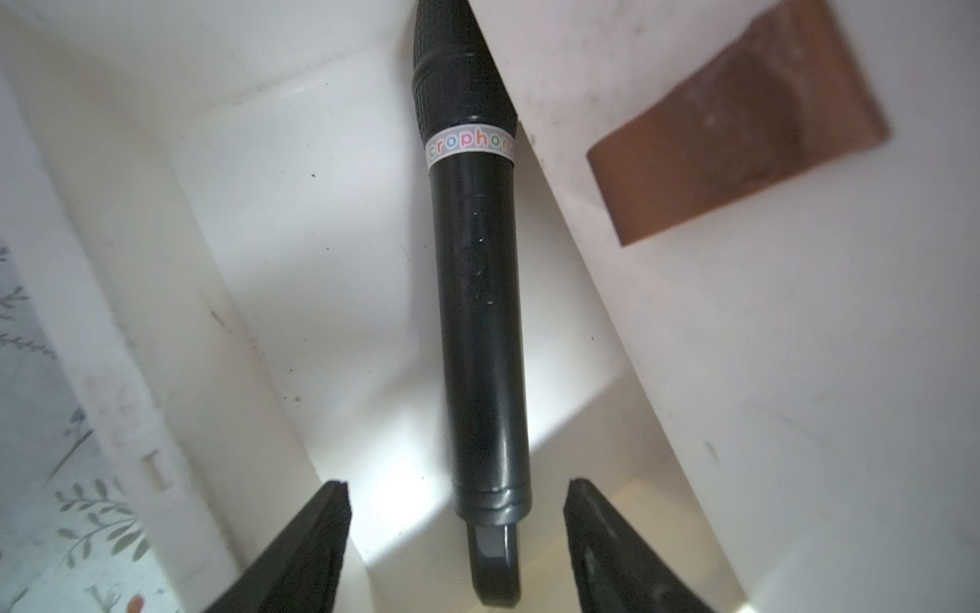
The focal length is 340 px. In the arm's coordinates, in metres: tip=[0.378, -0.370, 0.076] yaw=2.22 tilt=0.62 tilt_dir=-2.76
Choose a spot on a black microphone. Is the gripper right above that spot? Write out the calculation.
Black microphone: at (464, 109)
Spot straight below the gripper: (448, 456)
Offset right in the picture ≈ 0.003 m
Offset up in the picture ≈ 0.121 m
Picture right, in the arm's axes = (cos(yaw), sin(yaw)) = (cos(2.22), sin(2.22)) = (-0.605, 0.797)
Picture up, in the arm's axes = (-sin(yaw), cos(yaw)) = (-0.797, -0.605)
Move = offset right · picture right + offset up · picture up = 0.003 · (-0.605, 0.797) + 0.121 · (-0.797, -0.605) = (-0.098, -0.071) m
Goal = tip + move = (0.378, -0.370) + (-0.098, -0.071) = (0.280, -0.441) m
Distance to move = √((-0.098)² + (-0.071)²) = 0.121 m
Lined up (within 0.02 m)? 0.121 ≥ 0.02, so no
